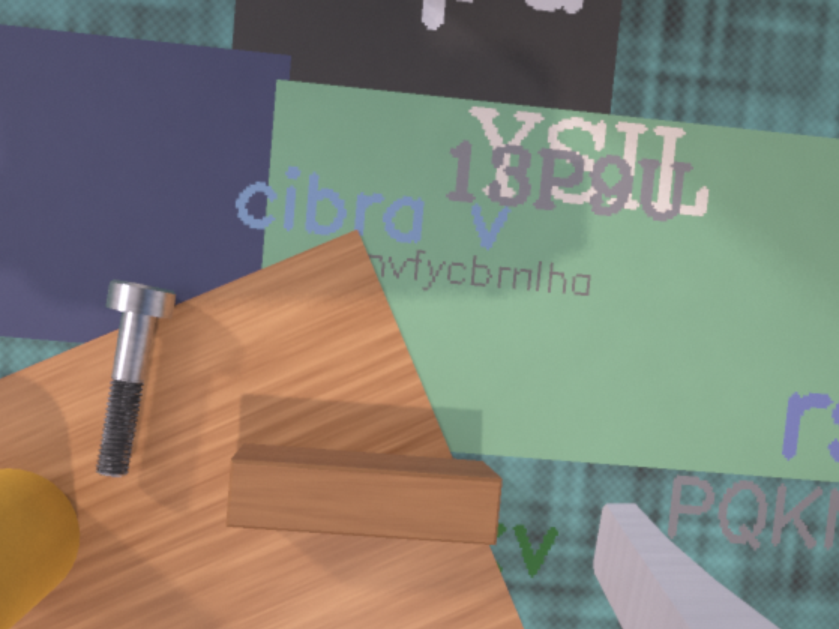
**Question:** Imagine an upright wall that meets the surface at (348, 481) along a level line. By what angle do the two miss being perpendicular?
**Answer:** 0 degrees

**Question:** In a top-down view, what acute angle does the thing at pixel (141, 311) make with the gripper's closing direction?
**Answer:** 78 degrees

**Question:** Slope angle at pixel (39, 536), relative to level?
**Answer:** 90 degrees

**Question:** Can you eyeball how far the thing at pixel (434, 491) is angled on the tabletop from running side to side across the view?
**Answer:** 5 degrees

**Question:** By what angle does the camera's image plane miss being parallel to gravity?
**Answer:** 82 degrees

